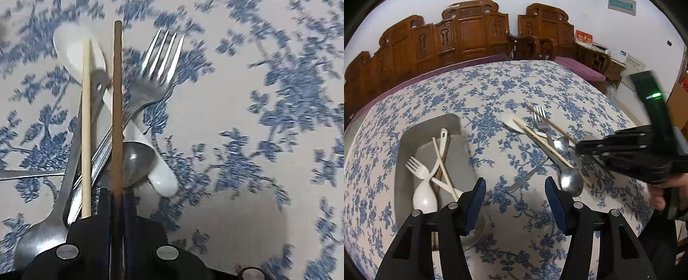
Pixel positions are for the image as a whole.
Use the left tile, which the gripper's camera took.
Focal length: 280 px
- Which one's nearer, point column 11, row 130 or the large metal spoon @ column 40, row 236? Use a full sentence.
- In the comparison between point column 11, row 130 and the large metal spoon @ column 40, row 236, the closer to the camera is the large metal spoon @ column 40, row 236.
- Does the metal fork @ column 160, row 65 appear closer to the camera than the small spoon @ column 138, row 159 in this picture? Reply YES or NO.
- NO
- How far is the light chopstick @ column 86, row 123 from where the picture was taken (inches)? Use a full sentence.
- The range from the camera to the light chopstick @ column 86, row 123 is 6.6 inches.
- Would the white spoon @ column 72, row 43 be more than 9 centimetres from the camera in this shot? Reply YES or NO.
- YES
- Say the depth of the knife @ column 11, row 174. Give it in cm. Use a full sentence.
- The knife @ column 11, row 174 appears at a camera distance of 15.7 centimetres.
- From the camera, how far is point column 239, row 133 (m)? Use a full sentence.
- From the lens, point column 239, row 133 is about 0.184 metres away.
